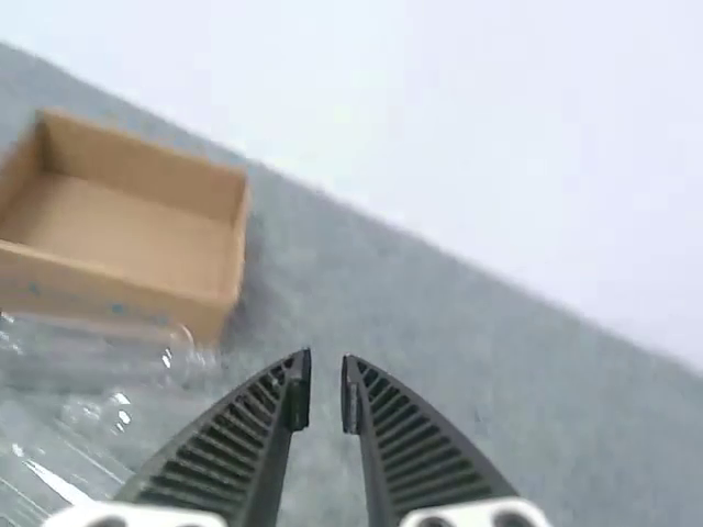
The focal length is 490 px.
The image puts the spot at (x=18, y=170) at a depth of 36 centimetres.
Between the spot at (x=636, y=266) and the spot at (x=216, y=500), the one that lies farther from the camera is the spot at (x=636, y=266).
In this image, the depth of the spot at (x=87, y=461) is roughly 25 centimetres.
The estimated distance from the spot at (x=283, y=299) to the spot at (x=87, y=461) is 18 centimetres.
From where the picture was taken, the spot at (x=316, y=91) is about 51 centimetres away.
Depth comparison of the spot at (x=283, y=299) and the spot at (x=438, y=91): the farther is the spot at (x=438, y=91).
